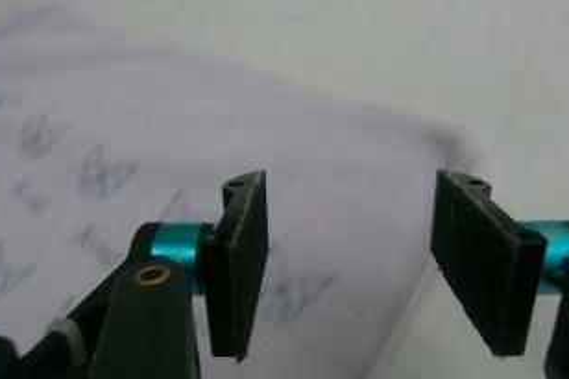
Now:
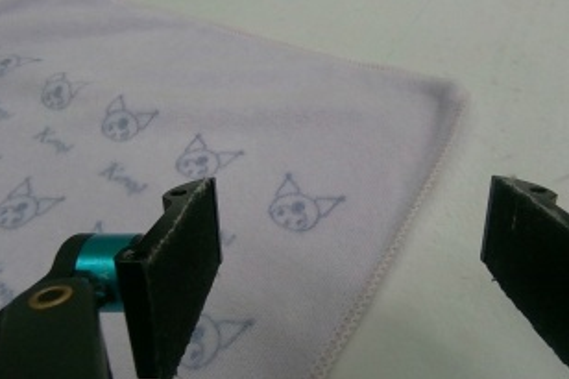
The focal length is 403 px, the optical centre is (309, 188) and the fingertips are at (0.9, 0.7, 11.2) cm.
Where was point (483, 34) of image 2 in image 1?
[500, 63]
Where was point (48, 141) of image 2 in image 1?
[24, 197]
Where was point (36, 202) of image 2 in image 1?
[7, 271]
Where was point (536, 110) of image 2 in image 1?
[560, 163]
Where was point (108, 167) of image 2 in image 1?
[82, 230]
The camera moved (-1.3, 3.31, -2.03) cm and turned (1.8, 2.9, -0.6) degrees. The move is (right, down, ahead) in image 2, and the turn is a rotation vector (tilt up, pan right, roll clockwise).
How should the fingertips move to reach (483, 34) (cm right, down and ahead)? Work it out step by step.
Same point in image 1: (500, 63)
Lens distortion: small
Without the rotation = (500, 63) rotated by (-1.8, -2.9, 0.6) degrees = (475, 81)
Disparity in y = 81 - 34 = 47 px
Pixels from centre = 81 - 188 = -107 px
Depth = (focal length × move down - pixels from centre × move ahead) / disparity = (403 × 3.31 - (-107) × (-2.03)) / 47 = (1333.93 - 217.21) / 47 = 1116.72 / 47 = 23.8 cm
Right of the camera = (x - centre x) × depth / focal length = (483 - 309) × 23.8 / 403 = 10.3 cm
Down from the camera = (y - centre y) × depth / focal length = (34 - 188) × 23.8 / 403 = -9.1 cm
Offset = (right, down, depth) - fingertips = (10.3, -9.1, 23.8) - (0.9, 0.7, 11.2) = (9.4, -9.8, 12.6) cm
Between the fingers? no
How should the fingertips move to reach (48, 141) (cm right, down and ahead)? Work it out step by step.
Same point in image 1: (24, 197)
Lens distortion: small
Without the rotation = (24, 197) rotated by (-1.8, -2.9, 0.6) degrees = (-8, 207)
Disparity in y = 207 - 141 = 66 px
Pixels from centre = 207 - 188 = 19 px
Depth = (focal length × move down - pixels from centre × move ahead) / disparity = (403 × 3.31 - 19 × (-2.03)) / 66 = (1333.93 - (-38.57)) / 66 = 1372.5 / 66 = 20.8 cm
Right of the camera = (x - centre x) × depth / focal length = (48 - 309) × 20.8 / 403 = -13.5 cm
Down from the camera = (y - centre y) × depth / focal length = (141 - 188) × 20.8 / 403 = -2.4 cm
Offset = (right, down, depth) - fingertips = (-13.5, -2.4, 20.8) - (0.9, 0.7, 11.2) = (-14.4, -3.1, 9.6) cm
Between the fingers? no
